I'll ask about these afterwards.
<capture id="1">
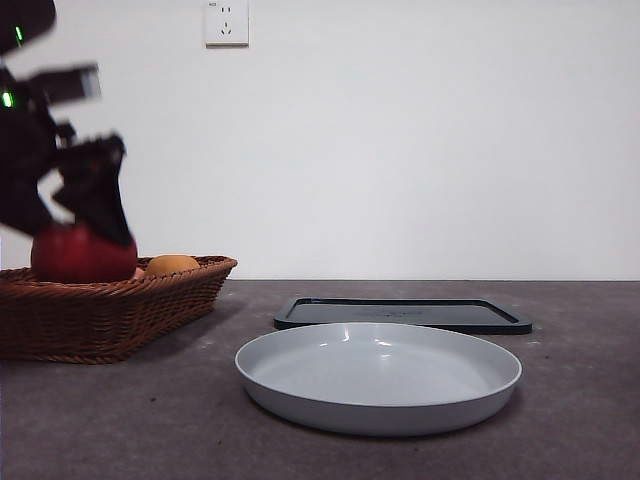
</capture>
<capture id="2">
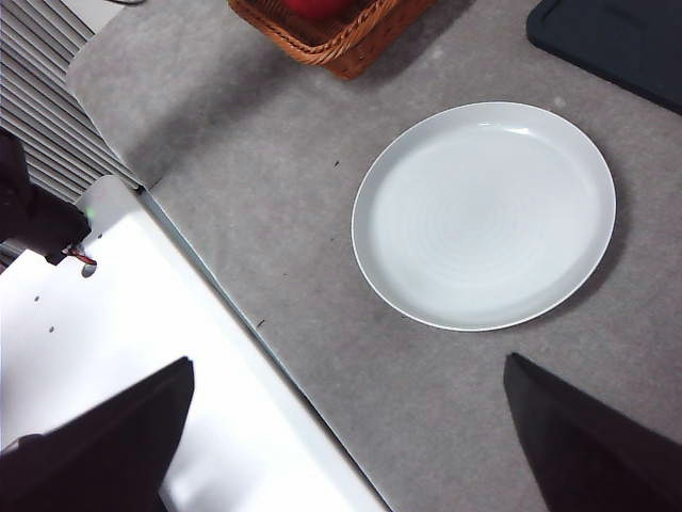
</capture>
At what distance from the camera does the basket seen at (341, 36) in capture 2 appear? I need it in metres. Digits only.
0.407
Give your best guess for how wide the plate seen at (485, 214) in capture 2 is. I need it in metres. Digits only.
0.185
